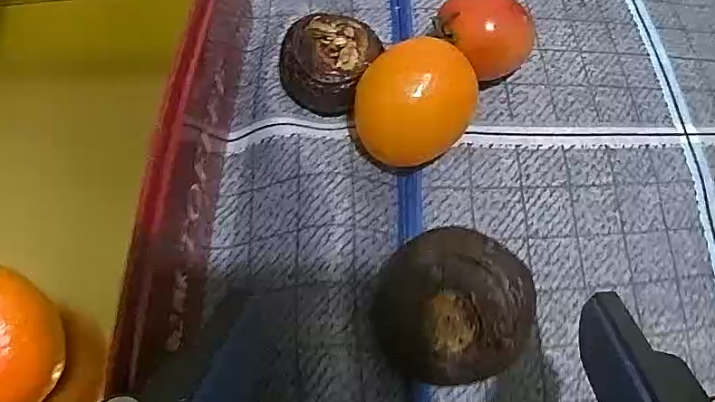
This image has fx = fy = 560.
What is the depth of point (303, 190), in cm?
16.1
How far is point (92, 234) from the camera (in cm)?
15.2
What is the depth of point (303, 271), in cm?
15.0
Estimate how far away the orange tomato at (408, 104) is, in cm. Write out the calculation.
True size ≈ 3.9 cm
Endpoints: (360, 140), (468, 62)
Size in the image = √((468 − 360)² + (140 − 62)²) = 133 px
Depth = focal length × true size / size in the image = 560 × 3.9 / 133 = 16.4 cm
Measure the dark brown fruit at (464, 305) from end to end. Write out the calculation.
True size ≈ 4.0 cm
Endpoints: (372, 305), (535, 305)
Size in the image = 535 − 372 = 163 px
